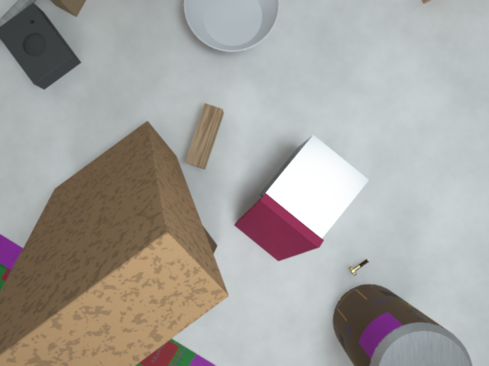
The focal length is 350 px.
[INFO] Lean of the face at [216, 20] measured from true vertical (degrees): 90
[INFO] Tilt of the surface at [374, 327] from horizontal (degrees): 90
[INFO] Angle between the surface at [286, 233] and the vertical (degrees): 23
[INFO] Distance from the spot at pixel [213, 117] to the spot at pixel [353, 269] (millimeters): 204
